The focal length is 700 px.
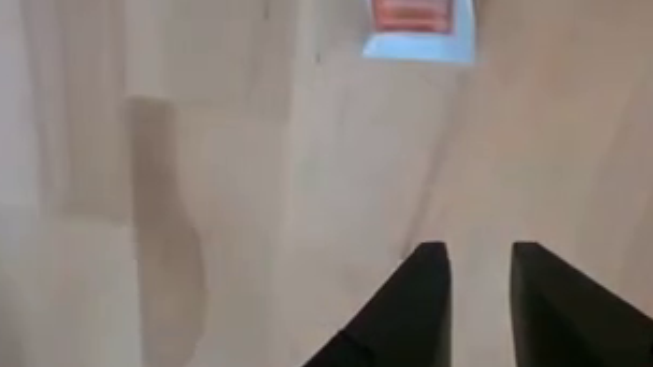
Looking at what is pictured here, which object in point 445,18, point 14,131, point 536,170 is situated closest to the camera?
point 445,18

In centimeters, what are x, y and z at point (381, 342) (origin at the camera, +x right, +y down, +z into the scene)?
(0.6, 1.6, 7.3)

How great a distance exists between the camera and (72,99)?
209mm

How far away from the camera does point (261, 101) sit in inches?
7.81

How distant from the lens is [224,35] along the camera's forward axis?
0.615 ft

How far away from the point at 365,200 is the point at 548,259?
118mm

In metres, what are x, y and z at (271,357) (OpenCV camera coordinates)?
(-0.019, 0.064, 0.267)

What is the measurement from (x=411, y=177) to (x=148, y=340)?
0.12 m

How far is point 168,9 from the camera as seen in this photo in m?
0.18

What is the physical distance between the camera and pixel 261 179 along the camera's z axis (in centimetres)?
21.5

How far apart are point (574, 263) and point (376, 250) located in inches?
2.49

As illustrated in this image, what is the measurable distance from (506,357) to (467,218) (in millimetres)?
67

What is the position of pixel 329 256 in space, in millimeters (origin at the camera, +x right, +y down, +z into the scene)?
(2, 23, 230)

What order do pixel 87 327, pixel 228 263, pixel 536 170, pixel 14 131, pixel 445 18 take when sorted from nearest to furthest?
1. pixel 445 18
2. pixel 536 170
3. pixel 14 131
4. pixel 228 263
5. pixel 87 327

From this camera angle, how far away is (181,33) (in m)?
0.19

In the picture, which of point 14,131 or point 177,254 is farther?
point 177,254

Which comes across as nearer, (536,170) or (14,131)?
(536,170)

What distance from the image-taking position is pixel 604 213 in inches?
7.97

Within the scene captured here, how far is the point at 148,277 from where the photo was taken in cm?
24.9

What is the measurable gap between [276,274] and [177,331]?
0.168 ft

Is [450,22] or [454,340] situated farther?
[454,340]

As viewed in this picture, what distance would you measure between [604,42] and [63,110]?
0.15 meters

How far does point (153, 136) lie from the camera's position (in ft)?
0.69
